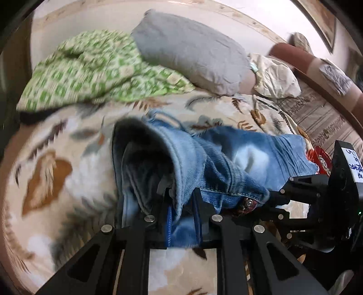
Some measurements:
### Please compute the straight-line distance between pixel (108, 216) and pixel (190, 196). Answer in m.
That's roughly 0.134m.

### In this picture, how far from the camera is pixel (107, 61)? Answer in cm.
Depth: 32.2cm.

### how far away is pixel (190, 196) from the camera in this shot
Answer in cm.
I'd say 10.5cm.

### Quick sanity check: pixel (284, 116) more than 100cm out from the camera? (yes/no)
no

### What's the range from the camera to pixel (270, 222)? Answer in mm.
It's 128mm away.

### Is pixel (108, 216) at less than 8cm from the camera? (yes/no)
no

